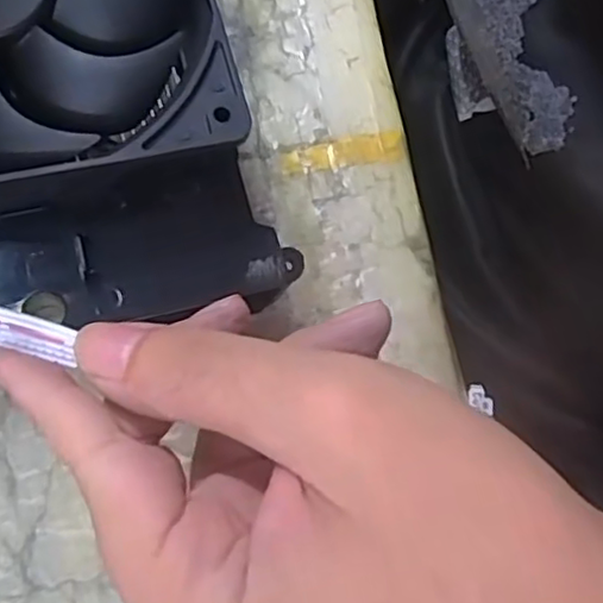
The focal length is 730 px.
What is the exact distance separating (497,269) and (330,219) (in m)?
0.097

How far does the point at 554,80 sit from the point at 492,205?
0.249ft

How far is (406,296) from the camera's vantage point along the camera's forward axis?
26.0 centimetres

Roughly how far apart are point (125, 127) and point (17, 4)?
0.042 metres

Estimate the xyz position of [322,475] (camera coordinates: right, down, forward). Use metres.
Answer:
(0.004, 0.033, 0.147)

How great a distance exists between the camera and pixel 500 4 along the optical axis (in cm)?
23.6

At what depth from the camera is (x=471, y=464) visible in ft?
0.488

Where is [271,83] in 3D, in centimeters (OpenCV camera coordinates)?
(-1.1, -8.2, 26.7)

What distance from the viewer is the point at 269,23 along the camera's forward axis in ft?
0.896

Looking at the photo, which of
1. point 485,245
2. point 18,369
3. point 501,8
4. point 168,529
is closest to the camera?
point 168,529

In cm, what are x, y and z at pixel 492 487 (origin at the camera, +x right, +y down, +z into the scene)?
(3.5, 3.4, 14.7)

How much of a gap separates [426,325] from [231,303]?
3.91 inches

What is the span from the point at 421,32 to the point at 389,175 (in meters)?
0.141

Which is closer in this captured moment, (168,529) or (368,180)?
(168,529)

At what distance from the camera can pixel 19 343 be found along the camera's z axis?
170 millimetres

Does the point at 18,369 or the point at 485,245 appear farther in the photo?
the point at 485,245

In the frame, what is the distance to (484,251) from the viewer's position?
32.4cm

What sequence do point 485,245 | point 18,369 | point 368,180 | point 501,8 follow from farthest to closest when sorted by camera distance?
point 485,245, point 368,180, point 501,8, point 18,369

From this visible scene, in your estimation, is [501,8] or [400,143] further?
[400,143]

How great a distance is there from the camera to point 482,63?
0.815 ft

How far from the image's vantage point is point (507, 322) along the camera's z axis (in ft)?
1.099

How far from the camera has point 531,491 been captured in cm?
15.2
